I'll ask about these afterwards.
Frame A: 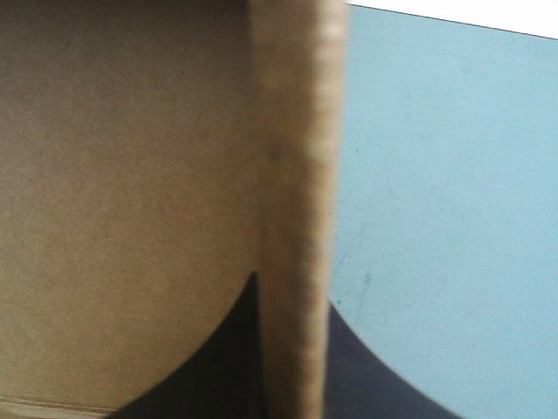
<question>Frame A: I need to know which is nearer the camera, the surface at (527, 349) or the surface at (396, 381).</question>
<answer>The surface at (396, 381).</answer>
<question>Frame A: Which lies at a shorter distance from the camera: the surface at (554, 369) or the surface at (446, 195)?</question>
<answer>The surface at (554, 369).</answer>
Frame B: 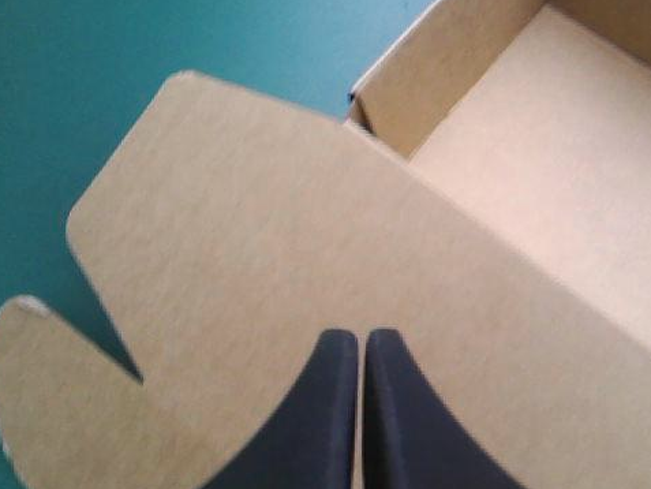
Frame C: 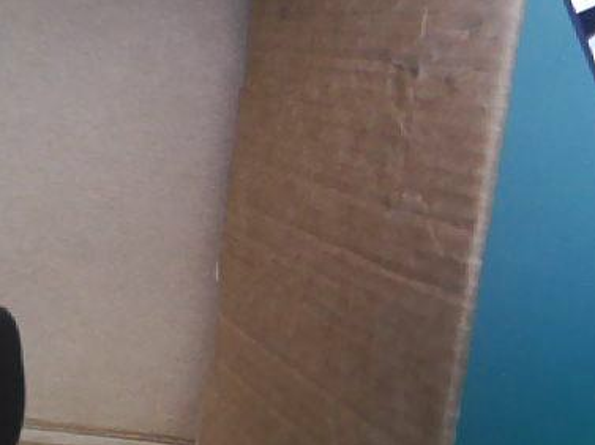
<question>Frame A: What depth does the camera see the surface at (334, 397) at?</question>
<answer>It's roughly 2.6 in from the lens.</answer>
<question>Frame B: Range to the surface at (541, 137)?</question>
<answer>Close to 17.0 in.</answer>
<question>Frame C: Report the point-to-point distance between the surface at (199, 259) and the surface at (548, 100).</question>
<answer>They're about 5.0 in apart.</answer>
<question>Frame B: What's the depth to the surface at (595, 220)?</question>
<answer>Approximately 16.3 in.</answer>
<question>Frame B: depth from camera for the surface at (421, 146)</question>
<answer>17.2 in from the camera.</answer>
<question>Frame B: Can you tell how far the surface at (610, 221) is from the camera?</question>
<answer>Depth: 16.3 in.</answer>
